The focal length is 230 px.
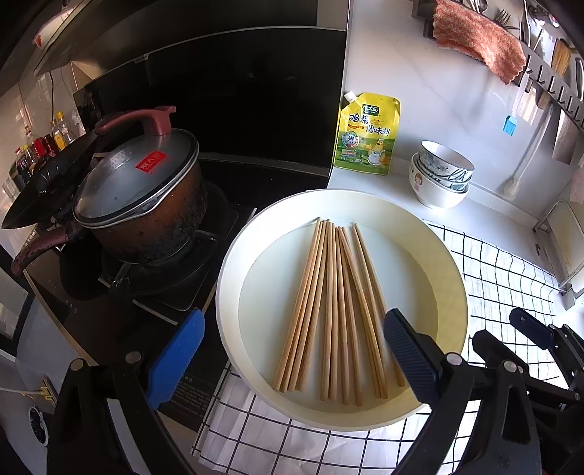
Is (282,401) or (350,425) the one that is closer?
(350,425)

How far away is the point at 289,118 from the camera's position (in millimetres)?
390

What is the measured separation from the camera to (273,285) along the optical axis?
11.00 inches

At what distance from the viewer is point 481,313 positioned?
26.8 centimetres

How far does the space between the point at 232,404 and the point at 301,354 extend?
0.331 ft

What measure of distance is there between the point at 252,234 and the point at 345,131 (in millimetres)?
310

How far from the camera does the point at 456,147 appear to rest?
384 millimetres

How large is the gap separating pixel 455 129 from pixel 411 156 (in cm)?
13.0

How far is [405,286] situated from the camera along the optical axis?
0.280m

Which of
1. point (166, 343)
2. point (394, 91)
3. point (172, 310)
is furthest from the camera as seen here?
point (394, 91)

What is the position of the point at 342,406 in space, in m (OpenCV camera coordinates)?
(0.053, 0.177, 0.189)

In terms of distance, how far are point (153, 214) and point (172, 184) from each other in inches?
1.47

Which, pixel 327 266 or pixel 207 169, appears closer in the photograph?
pixel 327 266

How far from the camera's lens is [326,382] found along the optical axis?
204 millimetres

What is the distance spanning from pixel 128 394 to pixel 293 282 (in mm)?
244

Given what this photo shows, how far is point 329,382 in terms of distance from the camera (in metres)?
0.207

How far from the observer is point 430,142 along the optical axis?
0.371m

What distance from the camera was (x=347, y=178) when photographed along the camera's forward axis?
18.06 inches

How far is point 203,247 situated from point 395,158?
43.0 centimetres

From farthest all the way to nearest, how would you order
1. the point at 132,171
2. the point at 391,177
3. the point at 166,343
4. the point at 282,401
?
the point at 391,177, the point at 132,171, the point at 282,401, the point at 166,343

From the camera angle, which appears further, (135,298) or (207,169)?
(207,169)

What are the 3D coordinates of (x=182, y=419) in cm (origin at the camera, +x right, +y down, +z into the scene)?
(-12.8, 20.9, 17.9)

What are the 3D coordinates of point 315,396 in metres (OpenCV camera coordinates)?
(0.025, 0.166, 0.197)
